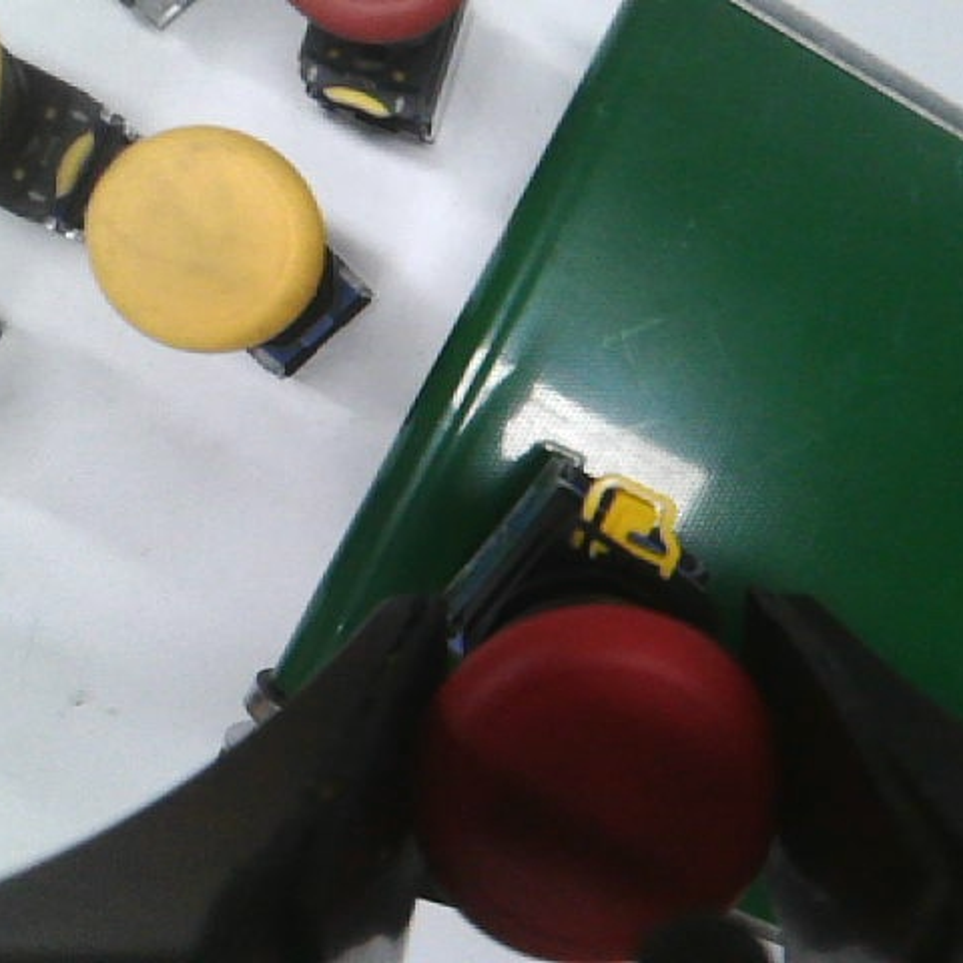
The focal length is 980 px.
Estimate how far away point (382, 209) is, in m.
0.239
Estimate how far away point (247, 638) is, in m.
0.240
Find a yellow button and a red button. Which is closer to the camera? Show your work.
Yellow button: pixel (203, 221), depth ~ 16.4 cm
Red button: pixel (600, 767), depth ~ 9.7 cm
Depths: 9.7 < 16.4
Answer: red button
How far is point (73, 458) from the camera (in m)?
0.234
